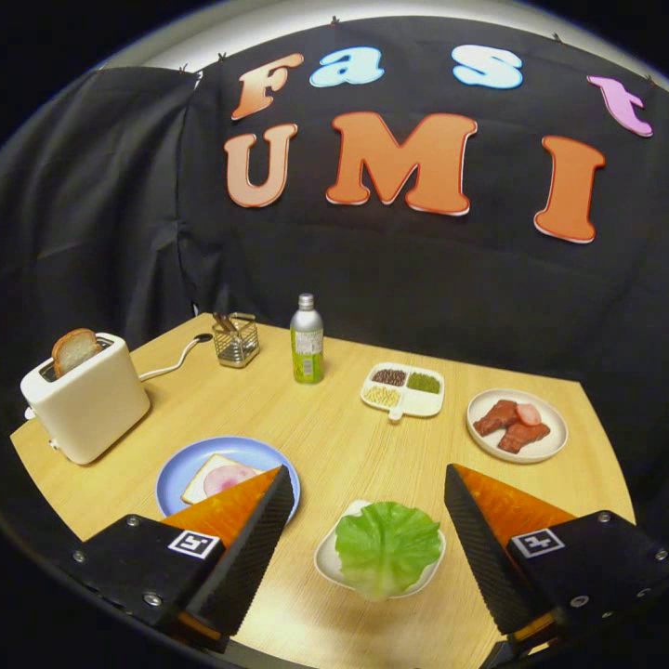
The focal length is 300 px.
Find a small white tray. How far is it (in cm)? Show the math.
Pixel: (420, 402)
Edges: (362, 385), (442, 401)
Size in pixels = sqrt((442 - 362)^2 + (401 - 385)^2) = 82 px
Actual size ≈ 16.1 cm
Distance = focal length * actual size / size in pixels = 300 * 16.1 / 82 = 58.9 cm
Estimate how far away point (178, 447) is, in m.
0.399
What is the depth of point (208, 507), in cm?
9.0
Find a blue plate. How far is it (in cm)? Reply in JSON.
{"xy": [242, 449], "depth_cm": 39.7}
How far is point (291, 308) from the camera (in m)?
0.946
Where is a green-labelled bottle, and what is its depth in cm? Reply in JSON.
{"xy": [308, 321], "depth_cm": 54.9}
